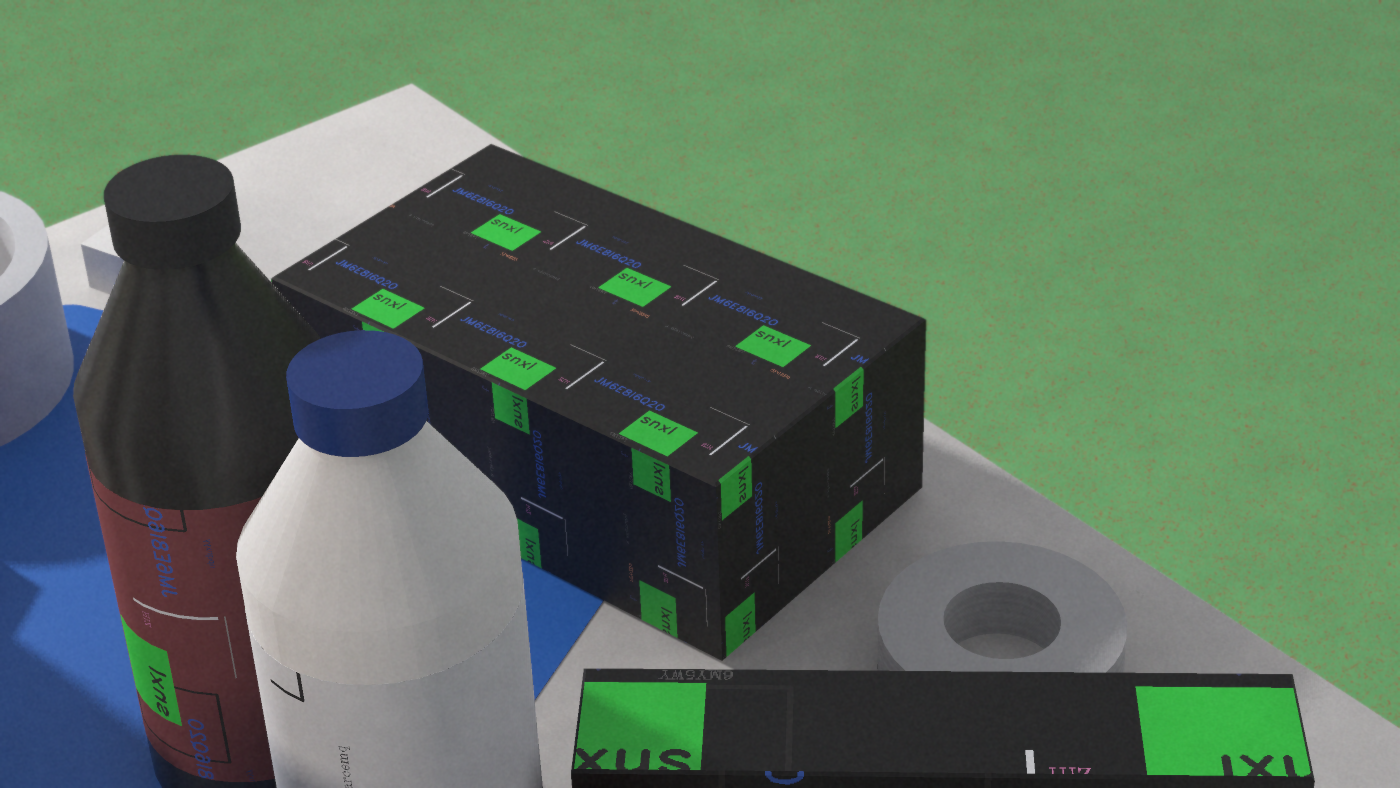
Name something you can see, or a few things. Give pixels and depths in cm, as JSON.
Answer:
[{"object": "bottle", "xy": [187, 457], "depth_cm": 60.3}]

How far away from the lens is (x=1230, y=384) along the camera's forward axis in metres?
2.339

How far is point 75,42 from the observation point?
294.8 cm

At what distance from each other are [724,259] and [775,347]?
49 millimetres

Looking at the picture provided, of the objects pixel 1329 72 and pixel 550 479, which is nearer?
pixel 550 479

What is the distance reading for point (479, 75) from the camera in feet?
9.366

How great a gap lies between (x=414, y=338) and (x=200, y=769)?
0.145 metres

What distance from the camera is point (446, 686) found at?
58.2 cm

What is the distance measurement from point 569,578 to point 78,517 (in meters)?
0.156

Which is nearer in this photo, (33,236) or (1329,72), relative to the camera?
(33,236)

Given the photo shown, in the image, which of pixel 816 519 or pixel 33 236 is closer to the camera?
pixel 816 519

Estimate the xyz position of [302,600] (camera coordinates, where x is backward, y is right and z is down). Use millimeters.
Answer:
(-569, -88, 46)

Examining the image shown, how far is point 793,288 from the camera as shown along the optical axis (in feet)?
2.482

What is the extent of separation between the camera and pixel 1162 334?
240.7cm

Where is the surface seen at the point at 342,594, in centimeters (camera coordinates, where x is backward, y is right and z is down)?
(-56.6, -7.9, 4.4)

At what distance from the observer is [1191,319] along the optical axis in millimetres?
2425

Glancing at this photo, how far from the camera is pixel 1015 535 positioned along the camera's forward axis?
76.1cm

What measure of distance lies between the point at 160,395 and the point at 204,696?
0.295ft
